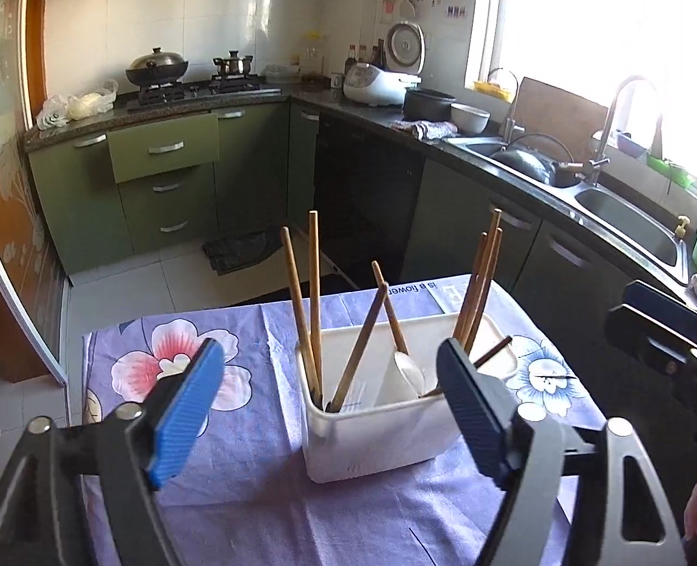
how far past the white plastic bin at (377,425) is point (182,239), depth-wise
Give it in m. 1.373 m
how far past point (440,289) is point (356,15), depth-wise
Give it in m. 0.975 m
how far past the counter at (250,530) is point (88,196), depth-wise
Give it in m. 0.888 m
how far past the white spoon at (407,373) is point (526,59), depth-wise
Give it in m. 0.869 m
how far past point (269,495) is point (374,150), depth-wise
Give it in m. 0.834 m
